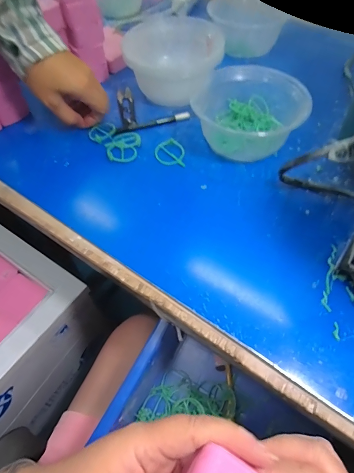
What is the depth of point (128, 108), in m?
0.432
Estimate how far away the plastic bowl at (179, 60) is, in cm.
44.3
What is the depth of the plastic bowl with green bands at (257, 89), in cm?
38.2
